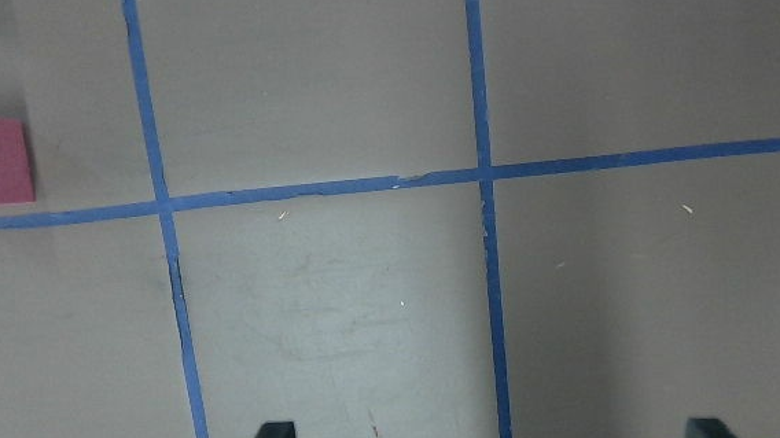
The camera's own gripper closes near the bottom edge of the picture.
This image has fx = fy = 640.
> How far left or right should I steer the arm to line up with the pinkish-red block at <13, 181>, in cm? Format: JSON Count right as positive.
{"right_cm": -32.6}
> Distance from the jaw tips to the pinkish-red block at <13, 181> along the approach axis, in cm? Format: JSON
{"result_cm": 30.5}
